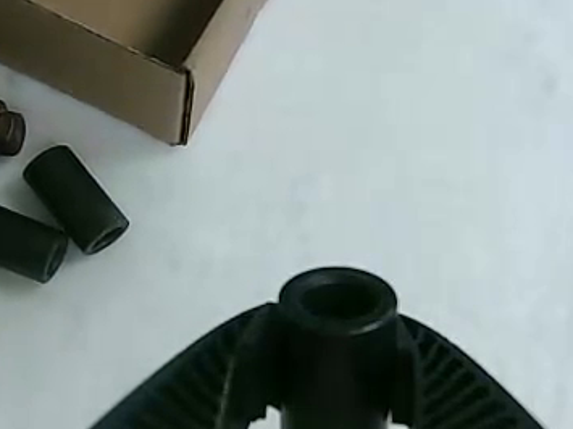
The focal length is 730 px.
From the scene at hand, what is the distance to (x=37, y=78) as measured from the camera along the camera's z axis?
268mm

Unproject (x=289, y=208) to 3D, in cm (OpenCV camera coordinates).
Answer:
(0.1, -0.2, 27.0)

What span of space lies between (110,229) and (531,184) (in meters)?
0.164

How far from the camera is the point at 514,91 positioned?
30.2 centimetres

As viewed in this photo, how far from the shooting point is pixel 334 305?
0.131 metres

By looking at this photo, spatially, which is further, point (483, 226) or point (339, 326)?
point (483, 226)

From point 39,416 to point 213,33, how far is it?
0.133 meters

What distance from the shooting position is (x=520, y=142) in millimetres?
294

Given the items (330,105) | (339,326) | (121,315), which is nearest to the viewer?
(339,326)

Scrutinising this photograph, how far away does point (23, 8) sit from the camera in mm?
228

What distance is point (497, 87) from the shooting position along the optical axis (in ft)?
0.989

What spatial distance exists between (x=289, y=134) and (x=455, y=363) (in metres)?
0.177

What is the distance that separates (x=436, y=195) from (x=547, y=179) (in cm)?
5.0

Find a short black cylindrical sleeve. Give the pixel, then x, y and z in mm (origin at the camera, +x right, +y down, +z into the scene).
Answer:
[334,387], at (8, 29, 121)

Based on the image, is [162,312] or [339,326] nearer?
[339,326]

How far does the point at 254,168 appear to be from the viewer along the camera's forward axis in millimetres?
273

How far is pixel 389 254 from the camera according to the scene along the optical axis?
27.0 cm

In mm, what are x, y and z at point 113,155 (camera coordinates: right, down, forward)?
(-61, -21, 266)
